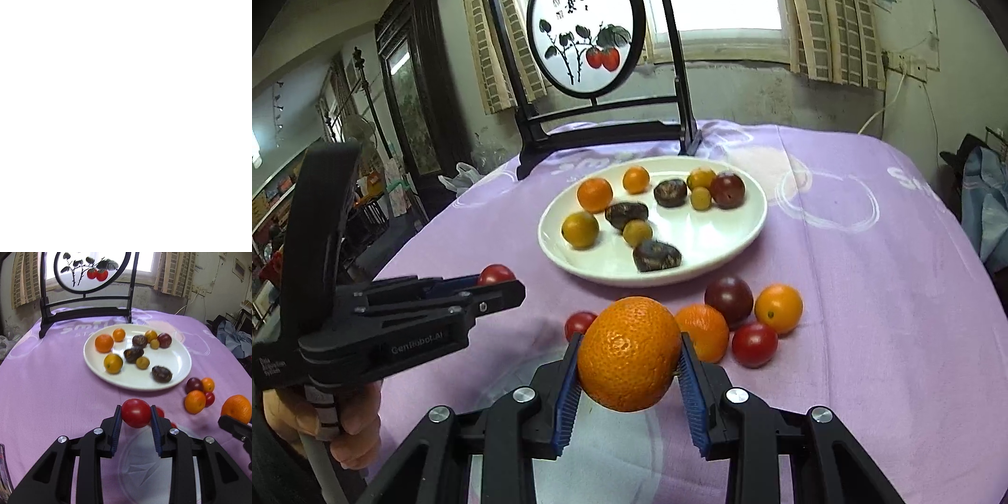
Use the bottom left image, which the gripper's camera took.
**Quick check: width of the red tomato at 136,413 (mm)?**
28 millimeters

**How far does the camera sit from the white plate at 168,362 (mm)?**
288 millimeters

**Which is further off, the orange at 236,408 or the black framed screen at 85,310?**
the black framed screen

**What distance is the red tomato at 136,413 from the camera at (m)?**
0.10 meters

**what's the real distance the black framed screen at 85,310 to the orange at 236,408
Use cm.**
50 centimeters

